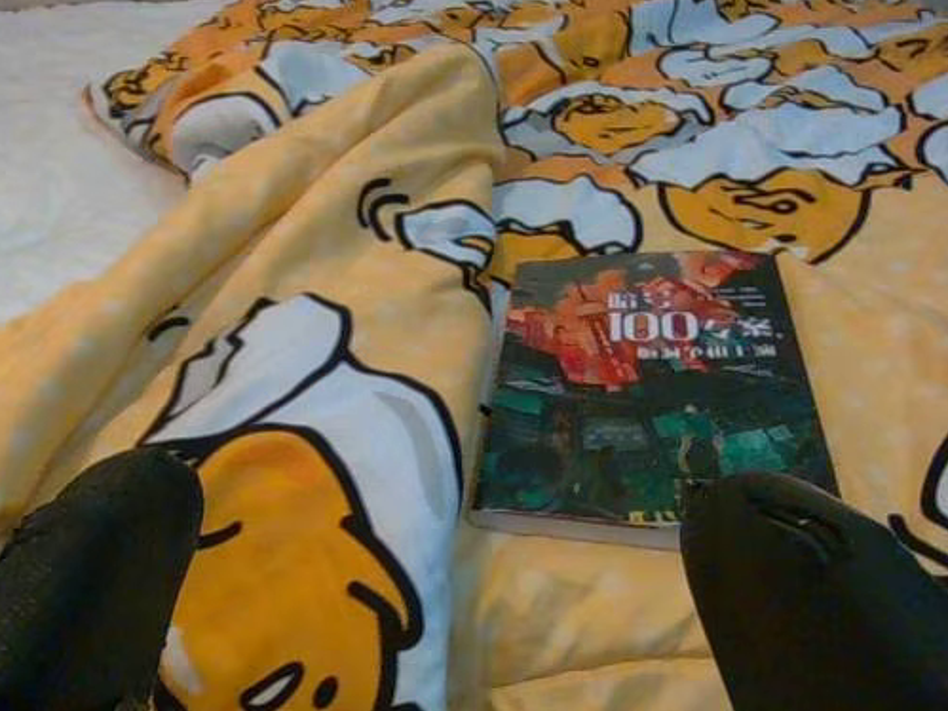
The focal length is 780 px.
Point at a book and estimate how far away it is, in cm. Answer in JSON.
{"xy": [650, 369], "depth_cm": 37.7}
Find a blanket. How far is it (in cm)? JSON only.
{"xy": [411, 698], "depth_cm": 25.6}
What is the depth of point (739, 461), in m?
0.32
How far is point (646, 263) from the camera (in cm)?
43.8
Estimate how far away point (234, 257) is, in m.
0.42
